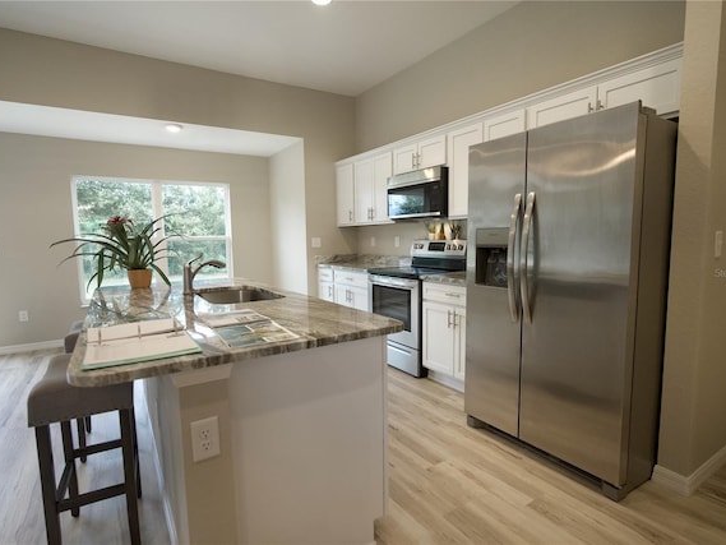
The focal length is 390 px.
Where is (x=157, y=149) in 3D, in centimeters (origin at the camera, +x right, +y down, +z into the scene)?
(-251, -149, 468)

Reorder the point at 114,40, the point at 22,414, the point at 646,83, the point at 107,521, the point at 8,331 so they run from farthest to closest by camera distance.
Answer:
the point at 8,331 → the point at 114,40 → the point at 22,414 → the point at 646,83 → the point at 107,521

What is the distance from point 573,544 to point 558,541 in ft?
0.18

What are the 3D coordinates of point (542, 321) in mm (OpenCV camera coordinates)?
(906, 246, 1995)

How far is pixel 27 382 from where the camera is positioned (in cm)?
328

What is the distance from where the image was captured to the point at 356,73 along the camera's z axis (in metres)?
4.09

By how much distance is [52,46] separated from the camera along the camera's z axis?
3.12 metres

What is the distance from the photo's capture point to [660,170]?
5.79 feet

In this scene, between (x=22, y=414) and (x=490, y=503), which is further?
(x=22, y=414)

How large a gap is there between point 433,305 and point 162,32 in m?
3.10

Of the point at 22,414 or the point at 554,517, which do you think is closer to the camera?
the point at 554,517

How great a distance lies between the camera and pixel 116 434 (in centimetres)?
242

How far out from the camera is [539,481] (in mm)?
1939

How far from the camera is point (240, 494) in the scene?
123 cm

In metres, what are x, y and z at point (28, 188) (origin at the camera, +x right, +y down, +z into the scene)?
(-3.57, -0.90, 4.06)

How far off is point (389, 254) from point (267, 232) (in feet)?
6.65

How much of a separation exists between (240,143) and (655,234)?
4187 mm

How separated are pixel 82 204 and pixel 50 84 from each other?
1614 millimetres

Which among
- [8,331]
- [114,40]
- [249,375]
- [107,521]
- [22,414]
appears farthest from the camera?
[8,331]

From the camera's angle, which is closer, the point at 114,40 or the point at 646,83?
the point at 646,83

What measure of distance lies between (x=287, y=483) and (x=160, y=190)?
4.48 metres

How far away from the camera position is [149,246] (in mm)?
2348

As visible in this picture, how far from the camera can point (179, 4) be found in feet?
9.10
